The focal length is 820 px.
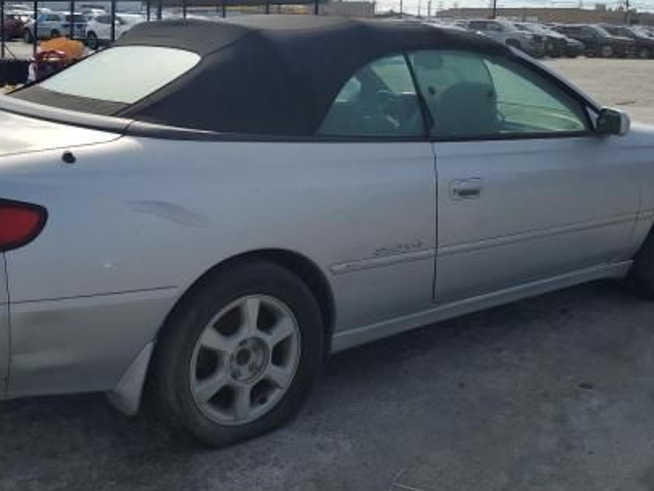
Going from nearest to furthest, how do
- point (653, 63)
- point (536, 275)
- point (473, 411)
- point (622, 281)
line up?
point (473, 411)
point (536, 275)
point (622, 281)
point (653, 63)

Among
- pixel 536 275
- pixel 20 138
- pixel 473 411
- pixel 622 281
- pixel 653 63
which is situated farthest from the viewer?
pixel 653 63

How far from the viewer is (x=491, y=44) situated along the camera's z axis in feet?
12.7

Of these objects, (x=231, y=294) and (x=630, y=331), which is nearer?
(x=231, y=294)

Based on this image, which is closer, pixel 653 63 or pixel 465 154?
pixel 465 154

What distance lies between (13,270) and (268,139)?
1.03 m

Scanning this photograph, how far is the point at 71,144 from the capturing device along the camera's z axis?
2.59 meters

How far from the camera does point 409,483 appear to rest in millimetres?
2798

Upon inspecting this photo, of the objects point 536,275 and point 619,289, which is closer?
point 536,275

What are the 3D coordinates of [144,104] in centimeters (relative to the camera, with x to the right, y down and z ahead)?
(-65, -50, 287)

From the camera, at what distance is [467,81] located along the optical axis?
3694 millimetres

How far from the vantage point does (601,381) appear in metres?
3.68

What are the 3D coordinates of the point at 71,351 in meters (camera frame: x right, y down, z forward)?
(-0.79, 0.33, 2.50)

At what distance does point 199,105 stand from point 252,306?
736 millimetres

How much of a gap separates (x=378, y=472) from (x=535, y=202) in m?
1.52

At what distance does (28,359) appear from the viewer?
2441 mm

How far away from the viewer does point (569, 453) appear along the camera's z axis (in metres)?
3.07

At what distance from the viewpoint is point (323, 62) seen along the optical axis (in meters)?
3.19

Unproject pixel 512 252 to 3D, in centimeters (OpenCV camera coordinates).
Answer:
(83, 3, 372)

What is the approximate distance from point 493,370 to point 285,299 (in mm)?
1246

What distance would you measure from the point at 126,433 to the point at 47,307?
80 centimetres

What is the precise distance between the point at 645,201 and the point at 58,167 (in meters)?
3.16

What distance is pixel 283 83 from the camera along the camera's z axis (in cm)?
307
